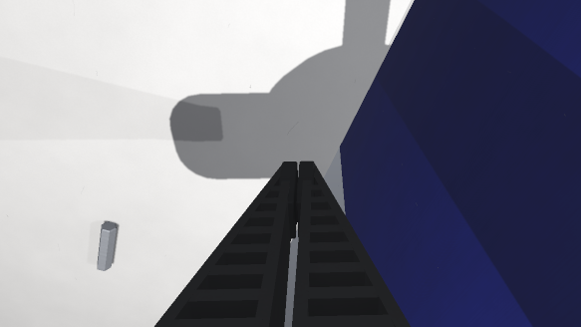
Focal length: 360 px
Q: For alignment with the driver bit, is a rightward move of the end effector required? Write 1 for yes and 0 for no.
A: 0
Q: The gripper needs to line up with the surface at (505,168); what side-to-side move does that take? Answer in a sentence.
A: The side offset from the fingertips to the surface at (505,168) works out to 21.3 centimeters right.
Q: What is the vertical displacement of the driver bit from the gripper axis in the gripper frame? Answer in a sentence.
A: Relative to where the jaws point in the wrist view, the driver bit is 8.3 centimeters down.
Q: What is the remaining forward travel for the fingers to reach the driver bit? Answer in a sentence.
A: Moving straight along its axis, the tool tip reaches the level of the driver bit after 4.6 centimeters.
